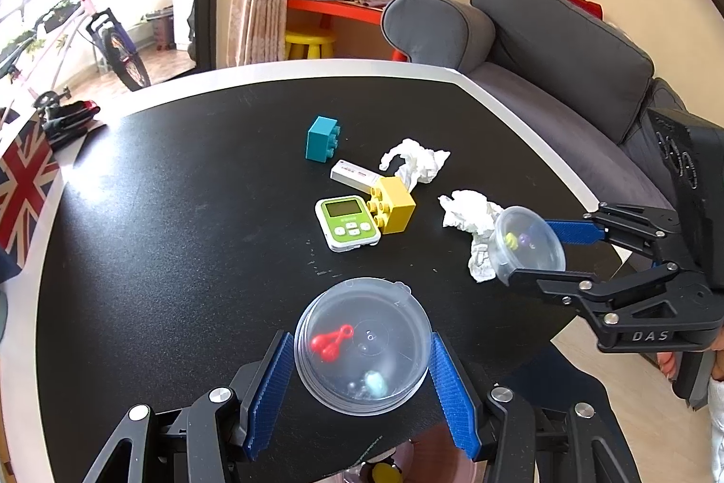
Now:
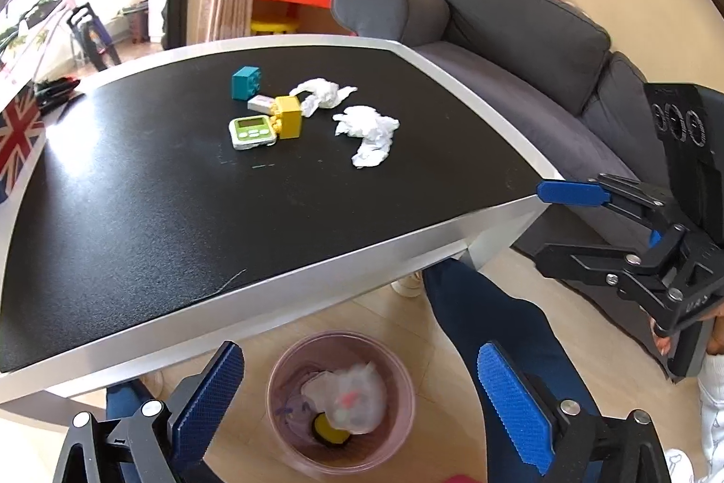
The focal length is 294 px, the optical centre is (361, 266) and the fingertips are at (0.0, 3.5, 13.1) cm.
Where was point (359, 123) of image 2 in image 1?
[471, 215]
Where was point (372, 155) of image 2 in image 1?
[487, 261]
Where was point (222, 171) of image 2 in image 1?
[322, 288]
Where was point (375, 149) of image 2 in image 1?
[487, 251]
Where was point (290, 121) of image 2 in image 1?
[398, 216]
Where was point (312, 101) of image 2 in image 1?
[409, 174]
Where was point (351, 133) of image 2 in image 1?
[463, 227]
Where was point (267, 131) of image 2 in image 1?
[368, 225]
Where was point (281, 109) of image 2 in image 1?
[388, 200]
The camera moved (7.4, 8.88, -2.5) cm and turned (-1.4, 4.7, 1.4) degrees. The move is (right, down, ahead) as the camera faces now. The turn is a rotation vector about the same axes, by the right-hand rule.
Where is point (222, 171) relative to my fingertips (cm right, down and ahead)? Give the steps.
Same point in image 1: (322, 288)
Lens distortion: too large to triangulate
Depth by eye ≈ 21.2 cm
Right of the camera ≈ -11.4 cm
Down from the camera ≈ -7.8 cm
Offset = (right, down, depth) - fingertips = (-11.4, -7.8, 21.2) - (0.0, 3.5, 13.1) = (-11.4, -11.3, 8.1) cm
Would the fingertips close on that exact spot? no
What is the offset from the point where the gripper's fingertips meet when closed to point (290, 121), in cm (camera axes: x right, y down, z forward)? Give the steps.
Same point in image 1: (398, 216)
Lens distortion: too large to triangulate
Depth by eye ≈ 23.6 cm
Right of the camera ≈ -6.4 cm
Down from the camera ≈ -13.0 cm
Offset = (right, down, depth) - fingertips = (-6.4, -13.0, 23.6) - (0.0, 3.5, 13.1) = (-6.4, -16.5, 10.5) cm
Would the fingertips close on that exact spot? no
